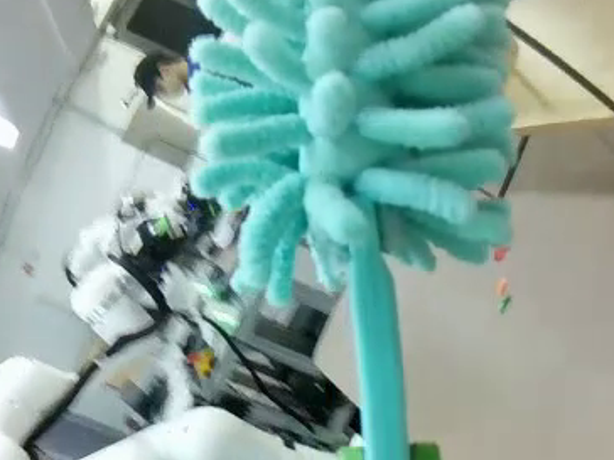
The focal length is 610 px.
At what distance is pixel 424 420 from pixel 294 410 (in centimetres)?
173.0

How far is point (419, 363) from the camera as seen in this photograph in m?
0.825

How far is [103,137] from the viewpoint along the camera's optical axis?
5.612 metres

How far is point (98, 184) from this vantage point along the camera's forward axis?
5653 millimetres

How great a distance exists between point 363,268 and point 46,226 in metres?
5.988

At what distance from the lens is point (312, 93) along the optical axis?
11.8 centimetres

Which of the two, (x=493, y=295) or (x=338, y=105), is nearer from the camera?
(x=338, y=105)

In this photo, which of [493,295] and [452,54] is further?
[493,295]

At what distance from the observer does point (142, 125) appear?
5.704 meters

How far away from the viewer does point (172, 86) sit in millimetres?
2583

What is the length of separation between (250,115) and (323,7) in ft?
0.093

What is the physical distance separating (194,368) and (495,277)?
6.358 ft

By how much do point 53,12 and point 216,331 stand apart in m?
2.990

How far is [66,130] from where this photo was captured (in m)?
5.503

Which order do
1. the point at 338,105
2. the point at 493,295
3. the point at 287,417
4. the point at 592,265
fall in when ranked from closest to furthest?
the point at 338,105, the point at 592,265, the point at 493,295, the point at 287,417

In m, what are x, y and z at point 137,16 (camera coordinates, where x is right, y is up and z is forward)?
(-1.583, 2.060, 5.457)

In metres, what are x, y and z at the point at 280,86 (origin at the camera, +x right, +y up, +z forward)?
(-0.005, 0.030, 0.126)

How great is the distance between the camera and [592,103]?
45.8 cm

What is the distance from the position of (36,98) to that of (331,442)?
3790 mm

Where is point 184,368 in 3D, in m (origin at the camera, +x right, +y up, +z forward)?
(-0.540, -0.599, 2.606)

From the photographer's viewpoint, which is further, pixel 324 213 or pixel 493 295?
pixel 493 295

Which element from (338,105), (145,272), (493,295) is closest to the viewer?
(338,105)

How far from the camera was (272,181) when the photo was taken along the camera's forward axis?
0.131 meters
